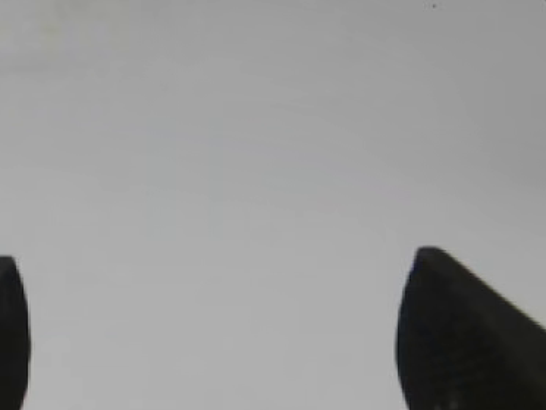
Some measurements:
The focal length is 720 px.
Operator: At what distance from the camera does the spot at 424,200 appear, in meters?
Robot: 0.397 meters from the camera.
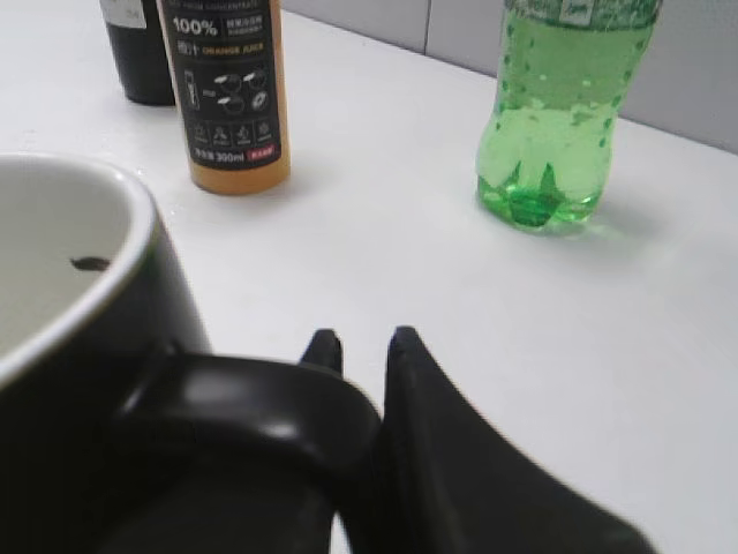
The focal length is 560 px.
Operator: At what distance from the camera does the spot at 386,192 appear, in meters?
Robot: 0.293 meters from the camera.
